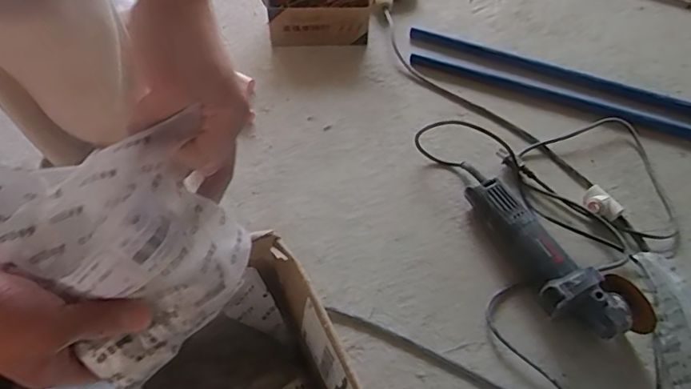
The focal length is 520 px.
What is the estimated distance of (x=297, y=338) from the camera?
557mm

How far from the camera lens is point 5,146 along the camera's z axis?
851mm

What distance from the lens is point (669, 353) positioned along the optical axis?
66.1 cm

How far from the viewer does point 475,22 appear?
3.382 ft

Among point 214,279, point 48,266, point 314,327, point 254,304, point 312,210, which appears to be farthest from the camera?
point 312,210

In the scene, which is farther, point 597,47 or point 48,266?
point 597,47

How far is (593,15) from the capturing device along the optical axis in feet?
3.396

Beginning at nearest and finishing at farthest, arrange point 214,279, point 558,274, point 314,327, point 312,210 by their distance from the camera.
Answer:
point 214,279 → point 314,327 → point 558,274 → point 312,210

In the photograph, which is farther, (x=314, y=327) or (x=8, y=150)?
(x=8, y=150)

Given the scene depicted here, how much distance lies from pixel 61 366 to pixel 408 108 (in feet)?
2.182

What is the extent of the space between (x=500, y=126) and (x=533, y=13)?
312 millimetres

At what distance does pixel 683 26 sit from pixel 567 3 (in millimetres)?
220

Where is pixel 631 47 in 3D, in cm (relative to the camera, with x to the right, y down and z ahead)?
(53.0, -27.2, 96.0)

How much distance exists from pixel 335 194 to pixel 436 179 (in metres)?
0.160

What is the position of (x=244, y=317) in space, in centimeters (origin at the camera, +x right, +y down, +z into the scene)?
(-10.4, 12.6, 53.0)

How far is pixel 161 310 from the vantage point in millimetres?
375

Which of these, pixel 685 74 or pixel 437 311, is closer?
pixel 437 311

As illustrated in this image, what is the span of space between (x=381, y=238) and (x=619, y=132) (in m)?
0.453

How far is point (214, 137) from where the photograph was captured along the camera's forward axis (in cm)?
36.0

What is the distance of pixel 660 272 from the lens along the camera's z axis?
2.250ft

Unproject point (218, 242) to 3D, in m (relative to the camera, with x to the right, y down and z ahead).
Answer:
(-0.091, 0.034, 0.374)

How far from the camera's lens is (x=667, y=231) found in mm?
775

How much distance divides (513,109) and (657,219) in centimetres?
28.1
